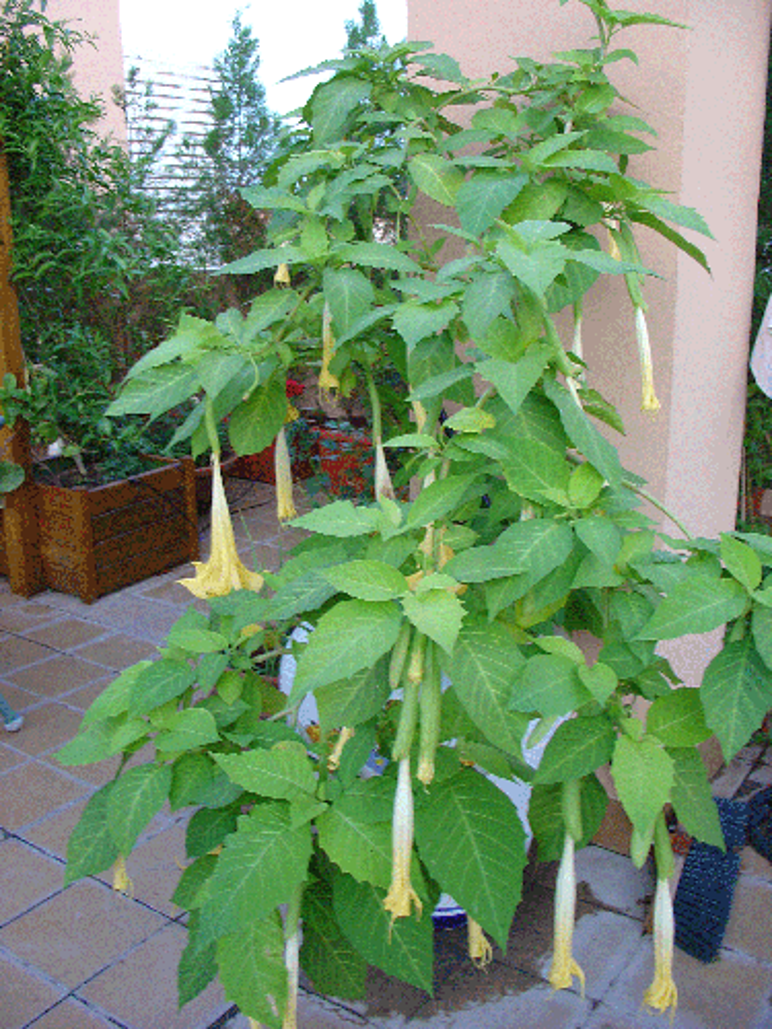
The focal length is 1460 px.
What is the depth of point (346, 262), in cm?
212.3
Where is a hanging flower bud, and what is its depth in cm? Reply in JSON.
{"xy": [402, 848], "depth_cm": 172.7}
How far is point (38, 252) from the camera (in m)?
4.907
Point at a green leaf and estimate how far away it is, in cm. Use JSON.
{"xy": [474, 848], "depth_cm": 184.0}
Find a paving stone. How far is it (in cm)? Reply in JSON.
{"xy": [66, 632], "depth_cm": 465.3}
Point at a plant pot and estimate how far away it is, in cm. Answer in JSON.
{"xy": [346, 462], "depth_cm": 415.1}
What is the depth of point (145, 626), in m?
4.710
